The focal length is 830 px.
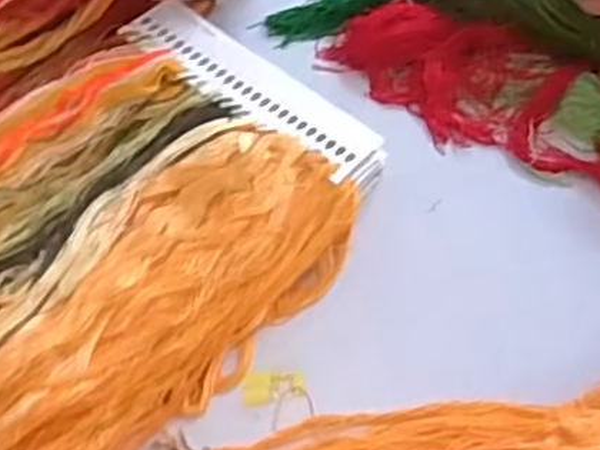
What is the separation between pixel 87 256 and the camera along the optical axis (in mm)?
670

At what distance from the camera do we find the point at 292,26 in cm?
88.2

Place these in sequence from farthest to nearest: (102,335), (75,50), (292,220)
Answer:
(75,50) → (292,220) → (102,335)

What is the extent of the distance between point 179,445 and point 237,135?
26.9cm

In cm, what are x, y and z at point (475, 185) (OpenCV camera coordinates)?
(16.3, -3.8, 78.7)

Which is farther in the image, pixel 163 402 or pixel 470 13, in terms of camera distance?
pixel 470 13

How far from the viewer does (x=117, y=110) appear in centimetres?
74.9

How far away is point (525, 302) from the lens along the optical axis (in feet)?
2.461

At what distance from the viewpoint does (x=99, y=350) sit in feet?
2.108

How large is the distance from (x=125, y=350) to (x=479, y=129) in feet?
1.353

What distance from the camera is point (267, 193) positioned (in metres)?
0.716

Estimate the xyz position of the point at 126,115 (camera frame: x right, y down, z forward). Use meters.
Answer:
(-0.160, -0.101, 0.751)

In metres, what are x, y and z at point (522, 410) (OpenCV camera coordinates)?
(0.173, 0.144, 0.674)

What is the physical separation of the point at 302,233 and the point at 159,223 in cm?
12.2

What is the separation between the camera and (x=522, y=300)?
75.1cm

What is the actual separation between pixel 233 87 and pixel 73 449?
1.152 feet

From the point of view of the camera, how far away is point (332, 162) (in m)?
0.743

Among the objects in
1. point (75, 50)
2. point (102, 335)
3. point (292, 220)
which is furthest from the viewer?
point (75, 50)

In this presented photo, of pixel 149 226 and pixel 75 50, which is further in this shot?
pixel 75 50

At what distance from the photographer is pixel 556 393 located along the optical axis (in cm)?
73.1

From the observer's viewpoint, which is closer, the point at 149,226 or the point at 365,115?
the point at 149,226

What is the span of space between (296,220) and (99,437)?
9.29 inches

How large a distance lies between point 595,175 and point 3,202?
0.541 meters
